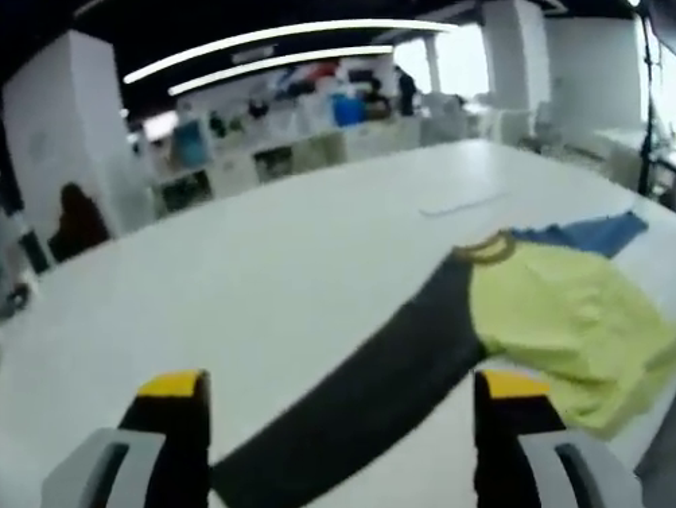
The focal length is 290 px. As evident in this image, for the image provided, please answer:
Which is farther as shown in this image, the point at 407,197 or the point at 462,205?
the point at 407,197

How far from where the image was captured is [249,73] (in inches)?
191.02

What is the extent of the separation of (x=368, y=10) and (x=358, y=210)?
16.511 ft

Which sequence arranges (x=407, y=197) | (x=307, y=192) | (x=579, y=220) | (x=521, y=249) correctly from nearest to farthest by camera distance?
(x=521, y=249), (x=579, y=220), (x=407, y=197), (x=307, y=192)

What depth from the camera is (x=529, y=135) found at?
10.137ft

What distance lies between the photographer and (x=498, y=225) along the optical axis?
517mm

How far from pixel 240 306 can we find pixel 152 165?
2252mm

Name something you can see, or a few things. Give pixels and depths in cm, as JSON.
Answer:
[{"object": "white table", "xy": [275, 262], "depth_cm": 53.5}, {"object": "grey sleeve", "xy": [356, 403], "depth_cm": 26.2}]

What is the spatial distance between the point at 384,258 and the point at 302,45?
5991mm

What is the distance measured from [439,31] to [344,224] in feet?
19.15

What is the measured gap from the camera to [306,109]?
7.412 ft

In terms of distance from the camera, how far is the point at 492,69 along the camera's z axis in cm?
343.6

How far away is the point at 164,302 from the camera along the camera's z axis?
47.1 cm

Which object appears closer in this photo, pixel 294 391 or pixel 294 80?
pixel 294 391

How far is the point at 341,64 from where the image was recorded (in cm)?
486.4

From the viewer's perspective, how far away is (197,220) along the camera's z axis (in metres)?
0.84

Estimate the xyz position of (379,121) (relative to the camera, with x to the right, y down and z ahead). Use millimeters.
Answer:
(367, -1180, 2359)

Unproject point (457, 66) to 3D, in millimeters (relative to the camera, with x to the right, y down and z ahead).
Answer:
(2213, -3480, 4163)
